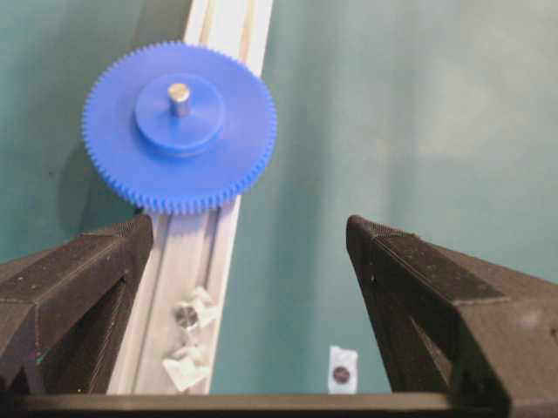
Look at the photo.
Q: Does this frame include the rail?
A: yes
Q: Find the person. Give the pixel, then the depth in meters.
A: I can't spot any person.
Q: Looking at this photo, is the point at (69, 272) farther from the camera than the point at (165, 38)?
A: no
